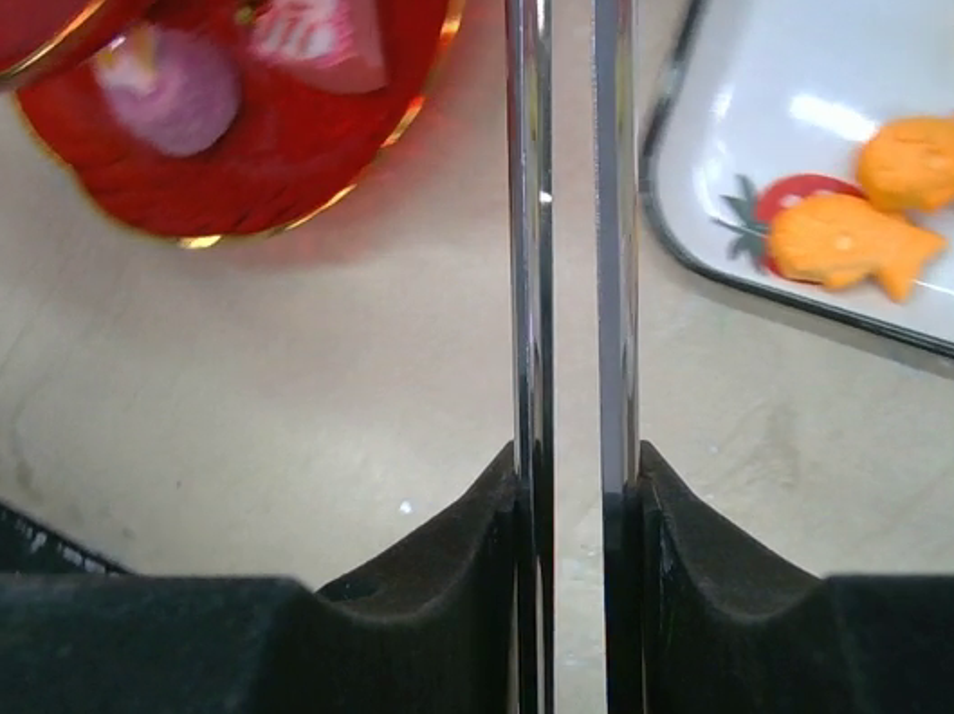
<question>Which horizontal direction in the frame leads the white strawberry-print tray near (816, 38) to the pink sweet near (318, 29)?</question>
<answer>left</answer>
<question>Which horizontal direction does the pink sweet take toward the orange fish cake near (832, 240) in this image, right or left?</question>
<answer>right</answer>
<question>Suppose the fingers open to 0.06 meters. Is the orange fish cake narrow enough to slip between them?</question>
<answer>yep</answer>
